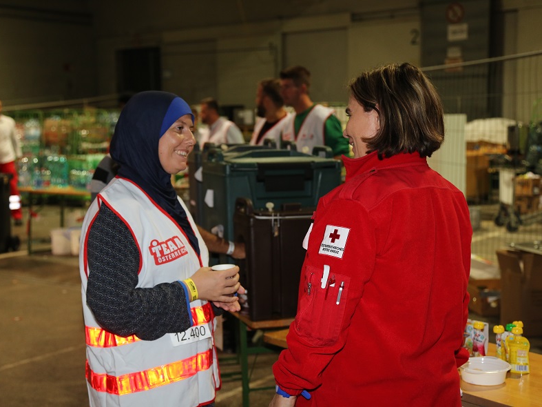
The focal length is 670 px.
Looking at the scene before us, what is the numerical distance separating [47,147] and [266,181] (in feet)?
33.4

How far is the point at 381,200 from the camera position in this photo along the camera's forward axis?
1.62 m

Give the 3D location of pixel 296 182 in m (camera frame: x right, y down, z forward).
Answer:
(0.14, -0.11, 3.58)

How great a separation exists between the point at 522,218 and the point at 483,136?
7.77 feet

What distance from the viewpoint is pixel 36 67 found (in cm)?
1928

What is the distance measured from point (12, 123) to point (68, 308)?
5334 millimetres

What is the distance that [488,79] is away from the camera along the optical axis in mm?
13696

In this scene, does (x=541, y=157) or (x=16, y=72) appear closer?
(x=541, y=157)

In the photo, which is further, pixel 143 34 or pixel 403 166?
pixel 143 34

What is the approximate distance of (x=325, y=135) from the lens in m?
5.46

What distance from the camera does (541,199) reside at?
9.35m

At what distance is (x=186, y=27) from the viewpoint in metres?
18.8

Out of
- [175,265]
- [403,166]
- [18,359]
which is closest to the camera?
[403,166]

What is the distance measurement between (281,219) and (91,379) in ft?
4.29

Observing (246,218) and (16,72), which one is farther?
(16,72)

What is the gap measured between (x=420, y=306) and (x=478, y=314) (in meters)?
4.14

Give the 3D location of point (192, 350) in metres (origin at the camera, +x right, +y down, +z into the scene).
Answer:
(-0.25, 0.46, 2.10)

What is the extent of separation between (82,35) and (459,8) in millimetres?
11817

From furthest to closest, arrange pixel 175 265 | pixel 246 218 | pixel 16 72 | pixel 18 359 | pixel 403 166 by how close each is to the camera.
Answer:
1. pixel 16 72
2. pixel 18 359
3. pixel 246 218
4. pixel 175 265
5. pixel 403 166

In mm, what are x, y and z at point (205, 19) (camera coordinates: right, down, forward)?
(-1802, -5055, 18329)

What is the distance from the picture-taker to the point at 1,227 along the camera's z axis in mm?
8781

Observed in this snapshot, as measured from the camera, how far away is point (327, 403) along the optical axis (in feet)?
5.70

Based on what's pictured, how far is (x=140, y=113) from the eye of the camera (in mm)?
2063
